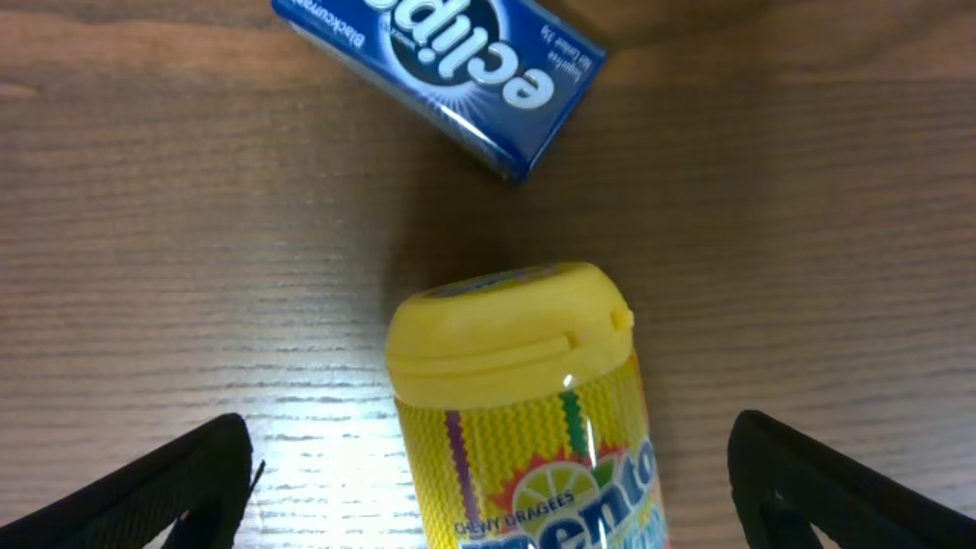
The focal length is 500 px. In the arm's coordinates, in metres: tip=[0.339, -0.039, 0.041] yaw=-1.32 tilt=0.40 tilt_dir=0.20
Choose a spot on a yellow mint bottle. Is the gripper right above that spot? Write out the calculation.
Yellow mint bottle: at (519, 412)
Where the gripper would land: (482, 454)
Gap right in the picture: about 0.007 m
Gap up in the picture: about 0.010 m
Picture right, in the arm's axes = (cos(yaw), sin(yaw)) = (cos(-1.32), sin(-1.32)) = (0.248, -0.969)
Picture up, in the arm's axes = (-sin(yaw), cos(yaw)) = (0.969, 0.248)
Move = gap right * picture right + gap up * picture up = 0.007 * (0.248, -0.969) + 0.010 * (0.969, 0.248) = (0.011, -0.004) m
Goal = tip + move = (0.339, -0.039) + (0.011, -0.004) = (0.350, -0.043) m
Distance to move = sqrt(0.011^2 + (-0.004)^2) = 0.012 m
Lined up (within 0.02 m)? 0.012 < 0.02, so yes
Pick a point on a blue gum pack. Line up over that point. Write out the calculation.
Blue gum pack: at (444, 54)
Where the gripper would land: (482, 454)
Gap right in the picture: about -0.010 m
Gap up in the picture: about 0.087 m
Picture right, in the arm's axes = (cos(yaw), sin(yaw)) = (cos(-1.32), sin(-1.32)) = (0.248, -0.969)
Picture up, in the arm's axes = (-sin(yaw), cos(yaw)) = (0.969, 0.248)
Move = gap right * picture right + gap up * picture up = -0.010 * (0.248, -0.969) + 0.087 * (0.969, 0.248) = (0.082, 0.031) m
Goal = tip + move = (0.339, -0.039) + (0.082, 0.031) = (0.421, -0.008) m
Distance to move = sqrt(0.082^2 + 0.031^2) = 0.088 m
Lined up to begin with (within 0.02 m)? 0.088 >= 0.02, so no
